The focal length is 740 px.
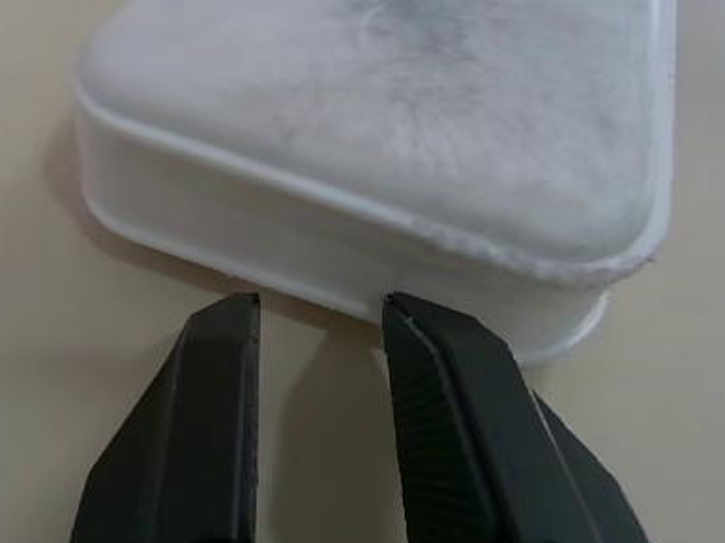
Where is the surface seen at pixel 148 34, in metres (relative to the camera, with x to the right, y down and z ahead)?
(-0.030, -0.033, 0.101)

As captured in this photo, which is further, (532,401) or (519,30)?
(519,30)

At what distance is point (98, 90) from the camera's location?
0.095 meters

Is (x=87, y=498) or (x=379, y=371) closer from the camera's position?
(x=87, y=498)

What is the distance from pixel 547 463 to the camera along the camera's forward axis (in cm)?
6.6

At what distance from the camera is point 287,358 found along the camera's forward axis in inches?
4.40

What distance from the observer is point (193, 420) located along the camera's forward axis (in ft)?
0.218

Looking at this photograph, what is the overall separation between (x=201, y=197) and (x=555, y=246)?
0.047 m

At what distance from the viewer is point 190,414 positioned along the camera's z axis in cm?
6.7

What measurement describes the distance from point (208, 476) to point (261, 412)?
1.71 inches

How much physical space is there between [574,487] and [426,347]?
0.022 meters

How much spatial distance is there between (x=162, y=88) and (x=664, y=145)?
0.234ft

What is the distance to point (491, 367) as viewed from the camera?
7.6 centimetres

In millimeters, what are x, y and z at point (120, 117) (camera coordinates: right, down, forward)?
(-32, -21, 95)

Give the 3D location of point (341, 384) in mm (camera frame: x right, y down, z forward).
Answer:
(-3, 17, 111)

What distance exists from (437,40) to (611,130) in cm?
2.8

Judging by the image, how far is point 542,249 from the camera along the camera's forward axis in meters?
0.093

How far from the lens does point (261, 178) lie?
94mm

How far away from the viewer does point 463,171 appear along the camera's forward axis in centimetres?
9.5

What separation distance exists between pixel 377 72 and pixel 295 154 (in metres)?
0.021

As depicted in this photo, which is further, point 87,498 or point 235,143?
point 235,143
